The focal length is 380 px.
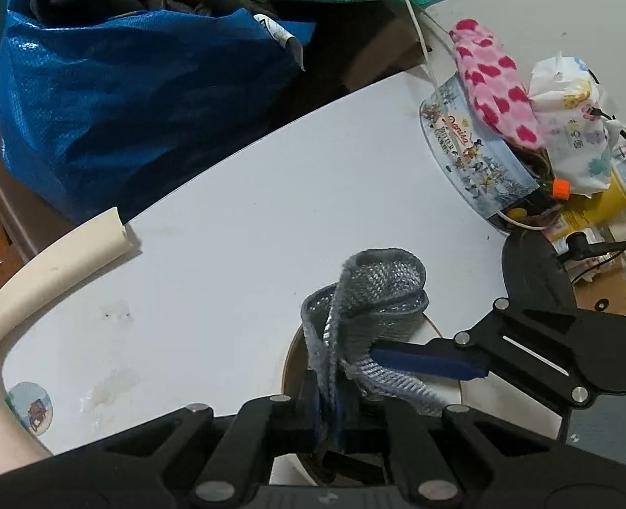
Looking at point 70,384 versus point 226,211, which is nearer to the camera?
point 70,384

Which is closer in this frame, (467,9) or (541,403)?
(541,403)

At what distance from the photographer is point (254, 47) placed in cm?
33.6

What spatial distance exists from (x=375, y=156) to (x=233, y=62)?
17.4 centimetres

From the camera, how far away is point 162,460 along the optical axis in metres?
0.064

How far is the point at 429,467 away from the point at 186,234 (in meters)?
0.200

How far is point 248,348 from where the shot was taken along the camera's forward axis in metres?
0.215

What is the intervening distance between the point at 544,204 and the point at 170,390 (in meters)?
0.440

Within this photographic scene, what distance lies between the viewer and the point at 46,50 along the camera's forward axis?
230 mm

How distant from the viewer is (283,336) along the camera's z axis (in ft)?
0.753

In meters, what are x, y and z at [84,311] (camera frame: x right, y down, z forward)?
(-0.123, 0.028, 0.174)

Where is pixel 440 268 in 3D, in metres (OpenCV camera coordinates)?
(0.121, 0.012, 0.343)

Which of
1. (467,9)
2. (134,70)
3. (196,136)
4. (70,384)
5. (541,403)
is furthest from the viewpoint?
(467,9)

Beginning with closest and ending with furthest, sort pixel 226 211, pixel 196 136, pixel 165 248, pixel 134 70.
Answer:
pixel 165 248 < pixel 226 211 < pixel 134 70 < pixel 196 136

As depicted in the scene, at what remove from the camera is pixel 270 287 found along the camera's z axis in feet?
0.789

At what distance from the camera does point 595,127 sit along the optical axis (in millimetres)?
334

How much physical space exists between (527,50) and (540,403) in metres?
0.556

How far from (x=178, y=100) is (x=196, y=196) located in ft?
0.539

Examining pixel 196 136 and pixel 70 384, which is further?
pixel 196 136

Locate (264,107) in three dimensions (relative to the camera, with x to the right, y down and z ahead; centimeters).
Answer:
(-6.2, -18.7, 45.4)

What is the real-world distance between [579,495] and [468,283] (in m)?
0.334

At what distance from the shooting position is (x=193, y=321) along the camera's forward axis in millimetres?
205

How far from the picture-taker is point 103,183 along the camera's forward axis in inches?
14.03
